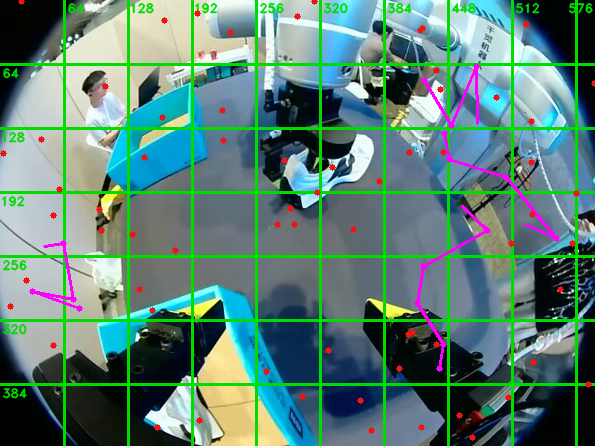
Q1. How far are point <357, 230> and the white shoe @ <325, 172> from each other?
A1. ~14.7 cm

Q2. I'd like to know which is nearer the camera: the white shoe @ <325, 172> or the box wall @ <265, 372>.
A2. The box wall

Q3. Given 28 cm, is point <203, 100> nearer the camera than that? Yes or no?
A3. No

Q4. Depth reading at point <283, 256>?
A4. ~39.9 cm

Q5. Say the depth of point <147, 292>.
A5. ~35.4 cm

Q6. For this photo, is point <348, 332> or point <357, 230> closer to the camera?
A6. Point <348, 332>

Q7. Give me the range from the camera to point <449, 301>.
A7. ~34.5 cm

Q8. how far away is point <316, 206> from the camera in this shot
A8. ~44.8 cm

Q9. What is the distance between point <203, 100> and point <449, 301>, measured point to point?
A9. ~115.5 cm

